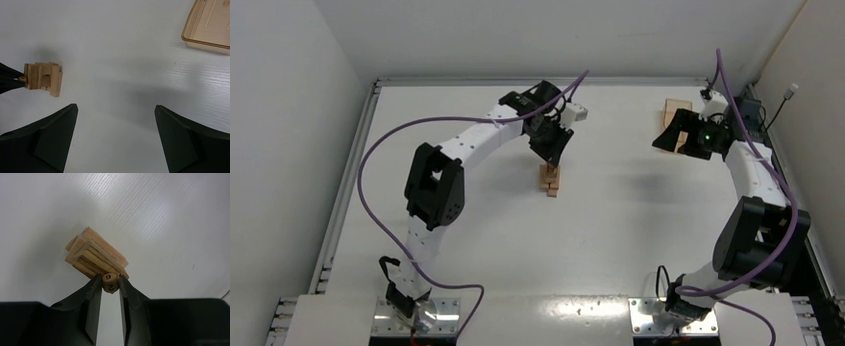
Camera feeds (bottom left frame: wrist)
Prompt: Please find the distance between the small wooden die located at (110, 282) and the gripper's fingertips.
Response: 0.4 inches

